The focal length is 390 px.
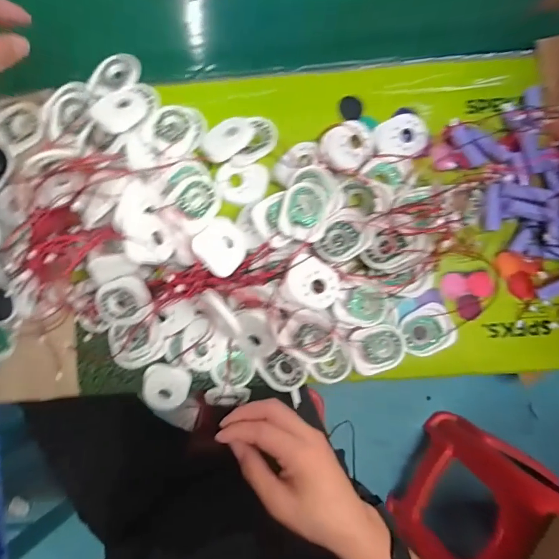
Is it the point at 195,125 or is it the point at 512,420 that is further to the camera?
the point at 512,420

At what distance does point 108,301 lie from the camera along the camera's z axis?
383 mm

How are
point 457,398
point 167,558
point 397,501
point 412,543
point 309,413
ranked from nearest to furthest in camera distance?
point 167,558 < point 309,413 < point 412,543 < point 397,501 < point 457,398

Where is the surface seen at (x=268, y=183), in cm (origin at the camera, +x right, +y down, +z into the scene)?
(-1.4, -10.5, 43.0)

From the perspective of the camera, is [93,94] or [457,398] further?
[457,398]

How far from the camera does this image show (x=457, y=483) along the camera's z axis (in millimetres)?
985

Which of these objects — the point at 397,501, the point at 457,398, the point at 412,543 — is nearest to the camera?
the point at 412,543

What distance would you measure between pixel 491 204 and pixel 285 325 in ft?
0.84

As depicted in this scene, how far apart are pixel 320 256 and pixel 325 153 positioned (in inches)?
4.36

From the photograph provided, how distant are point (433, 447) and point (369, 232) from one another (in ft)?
3.03

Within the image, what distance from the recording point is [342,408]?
1587 millimetres

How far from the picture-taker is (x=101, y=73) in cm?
42.4

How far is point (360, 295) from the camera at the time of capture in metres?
0.41

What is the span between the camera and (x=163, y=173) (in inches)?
15.48

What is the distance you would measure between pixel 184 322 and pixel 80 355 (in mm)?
129

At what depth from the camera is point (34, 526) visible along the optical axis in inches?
33.86

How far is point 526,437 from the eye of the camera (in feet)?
4.04

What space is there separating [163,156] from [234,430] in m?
0.28

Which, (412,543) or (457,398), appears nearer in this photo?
(412,543)

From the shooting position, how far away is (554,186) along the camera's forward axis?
43.2cm

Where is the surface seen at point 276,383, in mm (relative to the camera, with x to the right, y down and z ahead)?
(-6, 112, 419)

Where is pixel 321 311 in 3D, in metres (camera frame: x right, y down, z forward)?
(0.041, 0.033, 0.405)

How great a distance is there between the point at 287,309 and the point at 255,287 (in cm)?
4.1
